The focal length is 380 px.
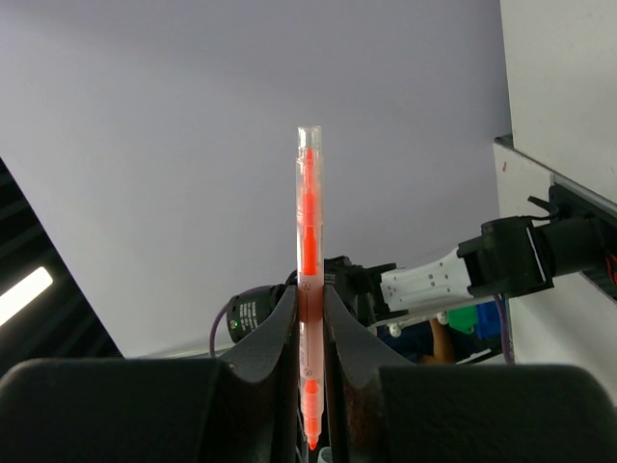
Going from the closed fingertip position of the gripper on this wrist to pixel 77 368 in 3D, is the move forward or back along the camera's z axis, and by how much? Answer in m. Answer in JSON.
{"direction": "back", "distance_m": 0.116}

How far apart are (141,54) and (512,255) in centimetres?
64.0

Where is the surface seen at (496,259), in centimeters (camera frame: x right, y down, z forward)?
(19.7, 2.5, 41.1)

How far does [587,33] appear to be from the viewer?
1.213 feet

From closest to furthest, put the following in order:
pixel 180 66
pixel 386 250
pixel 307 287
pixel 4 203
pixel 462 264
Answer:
pixel 307 287 → pixel 462 264 → pixel 180 66 → pixel 386 250 → pixel 4 203

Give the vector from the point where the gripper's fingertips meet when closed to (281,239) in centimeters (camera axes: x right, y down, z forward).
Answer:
(-6.8, -1.3, 62.5)

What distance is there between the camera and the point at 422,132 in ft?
2.181

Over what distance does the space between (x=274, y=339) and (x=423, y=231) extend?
27.46 inches

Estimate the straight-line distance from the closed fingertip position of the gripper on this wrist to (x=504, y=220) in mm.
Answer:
346

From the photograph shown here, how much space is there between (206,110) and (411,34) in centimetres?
36.4

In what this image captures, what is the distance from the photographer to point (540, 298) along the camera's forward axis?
2.140ft

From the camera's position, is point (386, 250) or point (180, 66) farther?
point (386, 250)

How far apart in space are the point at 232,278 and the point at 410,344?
974 mm

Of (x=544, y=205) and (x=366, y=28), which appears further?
(x=366, y=28)

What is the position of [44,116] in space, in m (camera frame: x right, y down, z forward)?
(-0.496, -0.221, 0.685)

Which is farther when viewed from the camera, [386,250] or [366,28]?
[386,250]

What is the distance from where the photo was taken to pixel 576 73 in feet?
1.324

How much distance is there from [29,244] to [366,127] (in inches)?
89.98

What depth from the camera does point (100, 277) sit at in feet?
2.760

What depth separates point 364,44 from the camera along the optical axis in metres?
0.606

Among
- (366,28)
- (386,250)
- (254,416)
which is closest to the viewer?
(254,416)

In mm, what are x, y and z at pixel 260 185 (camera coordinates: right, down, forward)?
(-106, -98, 724)

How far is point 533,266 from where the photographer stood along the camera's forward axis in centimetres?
39.8

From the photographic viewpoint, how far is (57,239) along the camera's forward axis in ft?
2.641

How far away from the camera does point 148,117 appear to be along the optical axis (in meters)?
0.676

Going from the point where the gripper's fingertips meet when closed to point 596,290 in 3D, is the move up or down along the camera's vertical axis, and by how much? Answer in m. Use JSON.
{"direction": "down", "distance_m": 0.050}

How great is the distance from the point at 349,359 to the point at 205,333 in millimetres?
887
